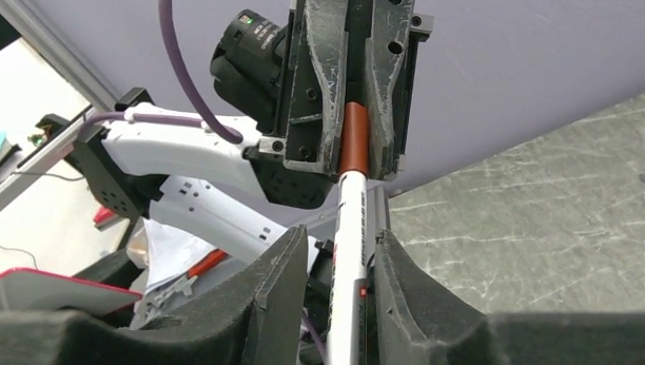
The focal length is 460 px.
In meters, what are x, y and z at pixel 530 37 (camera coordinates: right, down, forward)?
(0.312, -0.217, 0.660)

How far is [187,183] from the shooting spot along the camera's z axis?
1.743 feet

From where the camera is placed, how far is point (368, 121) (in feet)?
0.607

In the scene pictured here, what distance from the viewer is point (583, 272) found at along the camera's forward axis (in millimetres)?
513

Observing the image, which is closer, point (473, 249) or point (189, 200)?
point (189, 200)

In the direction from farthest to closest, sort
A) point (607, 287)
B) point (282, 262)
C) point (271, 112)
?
point (607, 287), point (271, 112), point (282, 262)

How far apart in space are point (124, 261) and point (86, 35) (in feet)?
2.073

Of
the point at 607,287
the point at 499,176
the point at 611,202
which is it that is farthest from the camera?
the point at 499,176

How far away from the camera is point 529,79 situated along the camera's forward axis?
0.700 metres

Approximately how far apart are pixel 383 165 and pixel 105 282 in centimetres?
114.1

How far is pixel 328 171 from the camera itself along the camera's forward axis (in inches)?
6.81

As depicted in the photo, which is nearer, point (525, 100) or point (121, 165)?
point (121, 165)

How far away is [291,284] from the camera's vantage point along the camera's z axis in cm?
10.9

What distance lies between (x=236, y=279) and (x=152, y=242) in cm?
108.1

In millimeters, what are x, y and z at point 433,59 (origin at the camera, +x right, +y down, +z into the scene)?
(171, -188, 690)

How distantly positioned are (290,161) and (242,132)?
7.74 inches

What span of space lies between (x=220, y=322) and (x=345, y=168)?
4.00 inches

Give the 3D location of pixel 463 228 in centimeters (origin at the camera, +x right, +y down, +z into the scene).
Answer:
(21.0, 6.8, 66.7)

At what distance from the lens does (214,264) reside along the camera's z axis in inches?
37.55

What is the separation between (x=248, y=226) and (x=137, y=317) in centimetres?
56.3

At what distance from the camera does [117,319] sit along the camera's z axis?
111.7 centimetres

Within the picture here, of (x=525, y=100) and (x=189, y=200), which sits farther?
(x=525, y=100)

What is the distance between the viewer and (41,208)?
2663 mm
